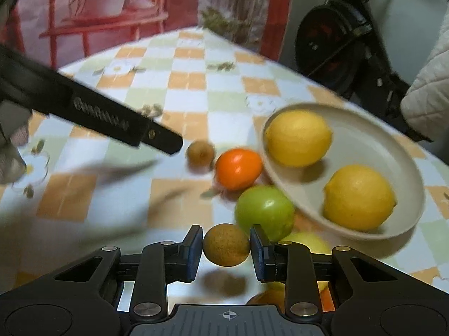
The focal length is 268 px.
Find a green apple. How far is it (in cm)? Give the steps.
Position in the image: (264, 212)
Edge pixels: (237, 202), (294, 222)
Apparent size = sqrt((294 - 237)^2 + (222 - 202)^2) = 60 px
Real size: about 4.5 cm
Depth = focal length * real size / apparent size = 268 * 4.5 / 60 = 20.1 cm
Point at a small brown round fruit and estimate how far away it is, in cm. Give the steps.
Position in the image: (226, 244)
Edge pixels: (226, 223), (226, 267)
Apparent size = 267 - 223 = 44 px
Real size: about 2.3 cm
Depth = focal length * real size / apparent size = 268 * 2.3 / 44 = 14.0 cm
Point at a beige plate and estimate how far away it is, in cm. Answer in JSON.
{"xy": [374, 141], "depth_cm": 30.5}
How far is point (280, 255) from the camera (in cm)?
10.2
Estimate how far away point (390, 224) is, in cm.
21.7
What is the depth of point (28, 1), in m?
0.56
